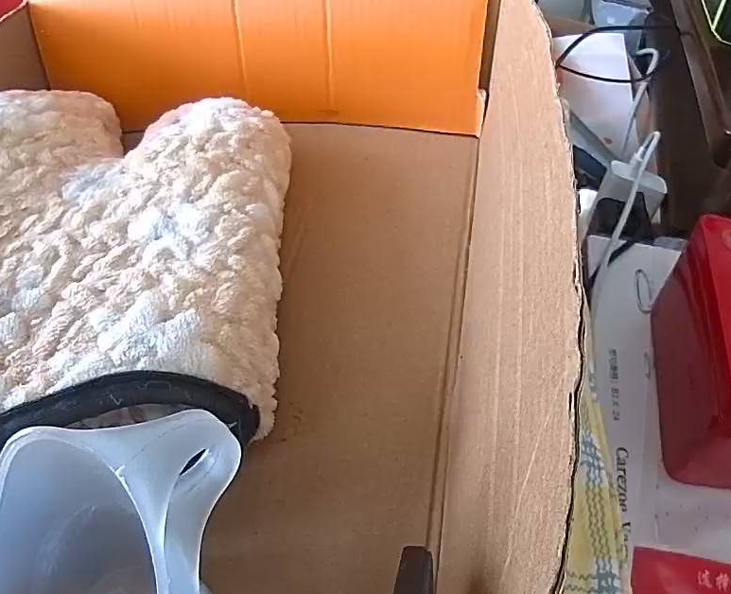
Question: Between the cardboard box located at (382, 318) and the spot at (203, 330), which is at greater depth?
[1] the cardboard box located at (382, 318) [2] the spot at (203, 330)
Answer: 1

Question: distance from camera to the fleece mitt located at (79, 270)?
[1] 25.6 cm [2] 16.9 cm
Answer: 2

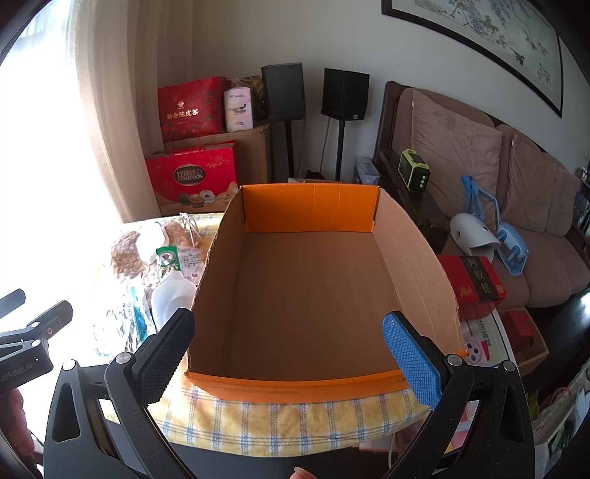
Question: Between the spot at (120, 135) and the empty orange cardboard box located at (309, 290), which is at greater depth?
[1] the empty orange cardboard box located at (309, 290) [2] the spot at (120, 135)
Answer: 2

Question: distance from camera to the spot at (270, 174)?
[1] 88.6 cm [2] 49.5 cm [3] 158.7 cm [4] 284.1 cm
Answer: 1

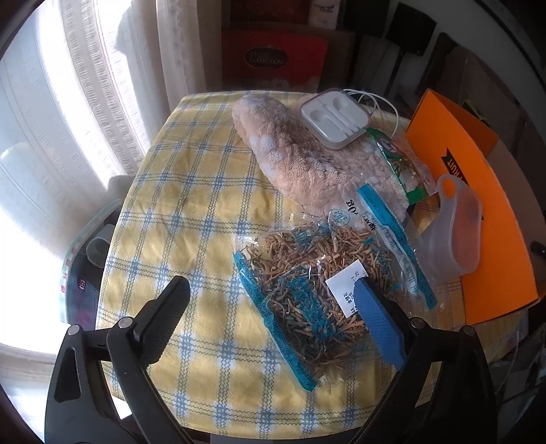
Question: Between the fluffy beige towel located at (300, 157) and the spot at (432, 157), which is at greater depth?
[1] the spot at (432, 157) [2] the fluffy beige towel located at (300, 157)
Answer: 1

Question: distance from camera to the yellow checked tablecloth located at (188, 191)?
[1] 18.6 cm [2] 9.0 cm
Answer: 1

